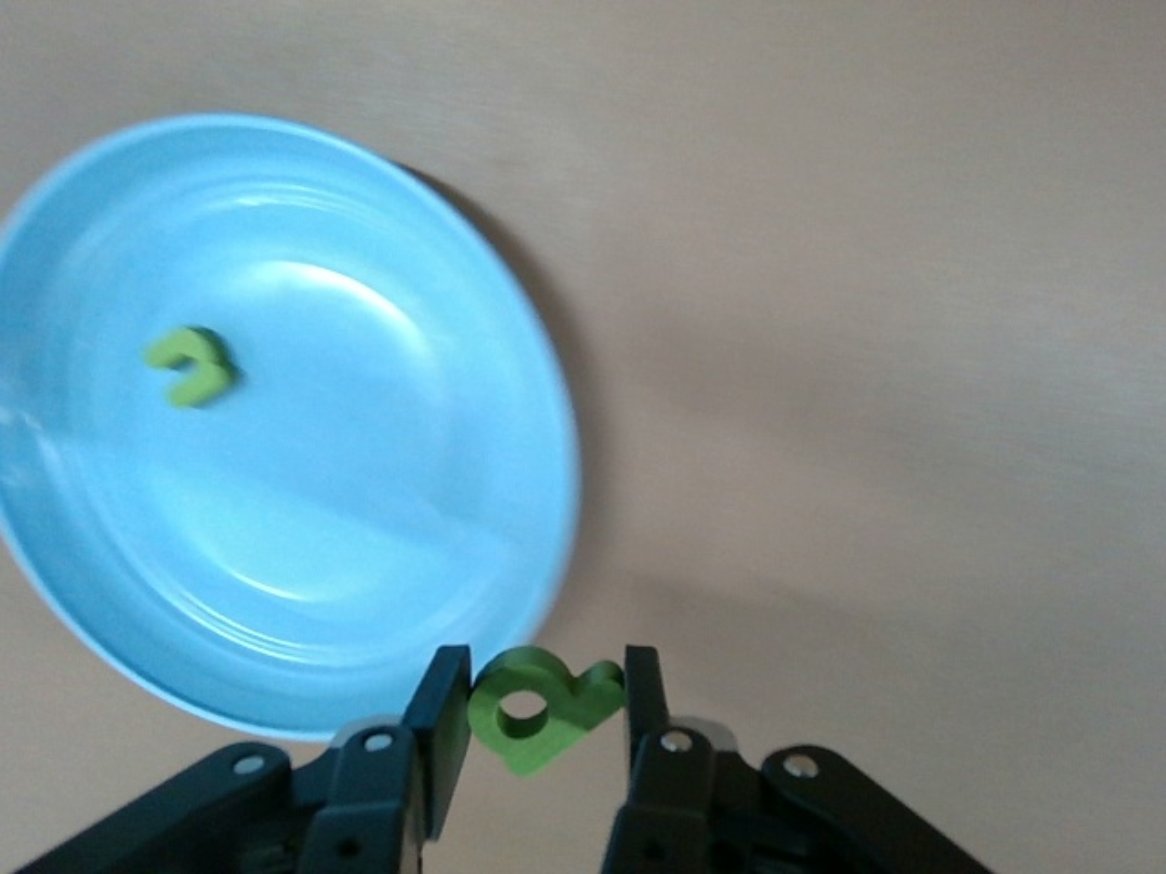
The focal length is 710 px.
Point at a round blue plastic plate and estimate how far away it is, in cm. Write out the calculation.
Pixel: (268, 550)
Opposite edges: (288, 122), (288, 736)
Size in pixels = 736 - 122 = 614 px
Real size ≈ 19.5 cm
Distance from the camera = focal length * real size / size in pixels = 710 * 19.5 / 614 = 22.5 cm
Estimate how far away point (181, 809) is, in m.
0.10
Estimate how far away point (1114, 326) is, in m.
0.20
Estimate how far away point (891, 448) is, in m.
0.21
